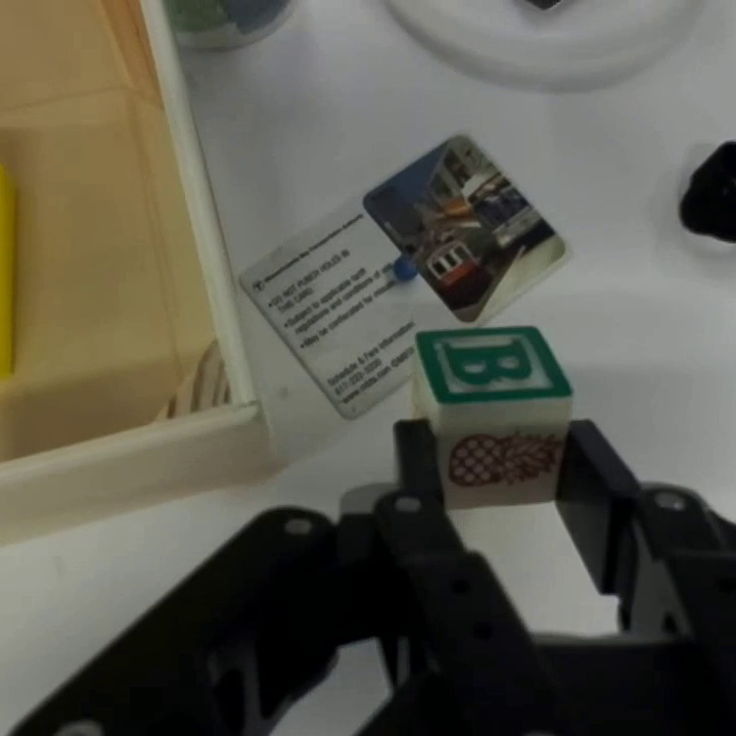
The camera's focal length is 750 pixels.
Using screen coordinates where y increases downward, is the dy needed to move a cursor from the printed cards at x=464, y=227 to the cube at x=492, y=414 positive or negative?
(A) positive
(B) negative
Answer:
A
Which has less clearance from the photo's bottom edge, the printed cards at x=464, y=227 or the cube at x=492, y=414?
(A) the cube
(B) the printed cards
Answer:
A
